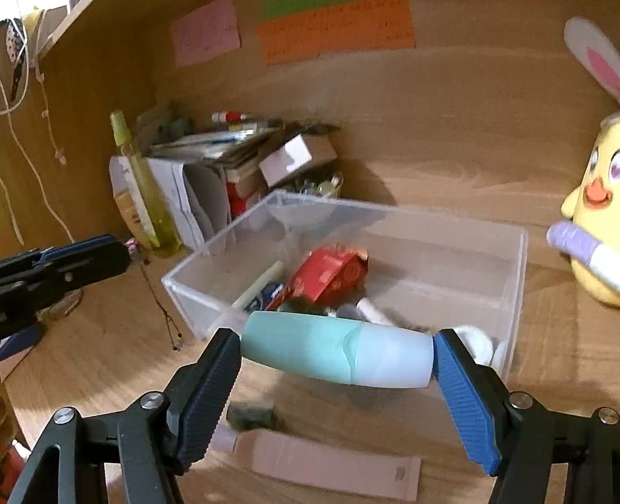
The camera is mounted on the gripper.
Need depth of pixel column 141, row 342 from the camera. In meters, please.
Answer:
Roughly 0.312 m
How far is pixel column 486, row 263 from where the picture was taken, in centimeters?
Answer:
Roughly 25.8 cm
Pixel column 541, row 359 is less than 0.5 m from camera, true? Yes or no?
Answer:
Yes
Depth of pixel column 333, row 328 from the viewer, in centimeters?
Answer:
Roughly 11.5 cm
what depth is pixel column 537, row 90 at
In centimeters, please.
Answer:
Roughly 25.3 cm
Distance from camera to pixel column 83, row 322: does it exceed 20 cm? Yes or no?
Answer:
Yes
